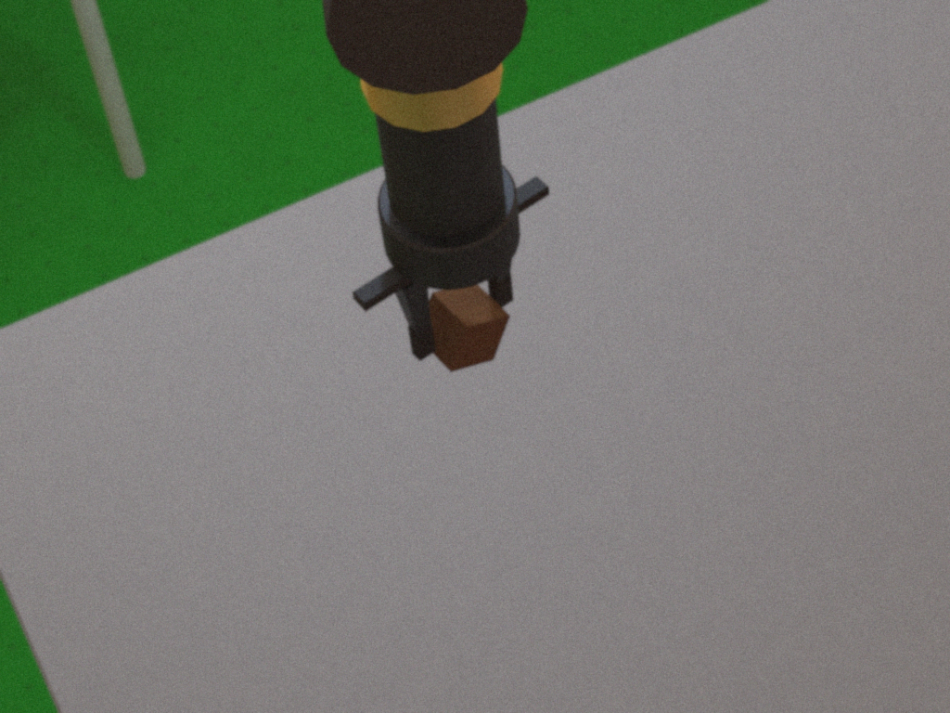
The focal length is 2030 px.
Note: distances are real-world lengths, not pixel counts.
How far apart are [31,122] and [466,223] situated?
195.1 centimetres

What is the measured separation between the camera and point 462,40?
0.754 metres

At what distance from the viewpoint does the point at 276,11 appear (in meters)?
2.796

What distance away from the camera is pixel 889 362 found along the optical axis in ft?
4.057

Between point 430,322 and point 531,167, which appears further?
point 531,167

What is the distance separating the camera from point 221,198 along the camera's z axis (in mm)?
2597

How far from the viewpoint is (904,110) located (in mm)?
1359

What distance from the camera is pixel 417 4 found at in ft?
2.416

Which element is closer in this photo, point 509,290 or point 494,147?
point 494,147

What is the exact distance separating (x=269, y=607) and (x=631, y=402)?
252 mm

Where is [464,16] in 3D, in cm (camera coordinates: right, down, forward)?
(-0.4, -12.5, 74.4)

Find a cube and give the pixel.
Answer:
(466, 327)

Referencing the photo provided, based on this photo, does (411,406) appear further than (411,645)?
Yes

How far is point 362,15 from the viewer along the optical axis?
0.738m

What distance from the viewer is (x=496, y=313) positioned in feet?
3.111

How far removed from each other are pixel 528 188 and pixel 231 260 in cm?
44.4

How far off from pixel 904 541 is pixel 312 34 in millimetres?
1755

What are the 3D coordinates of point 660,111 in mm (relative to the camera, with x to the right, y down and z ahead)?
(125, -165, 1374)
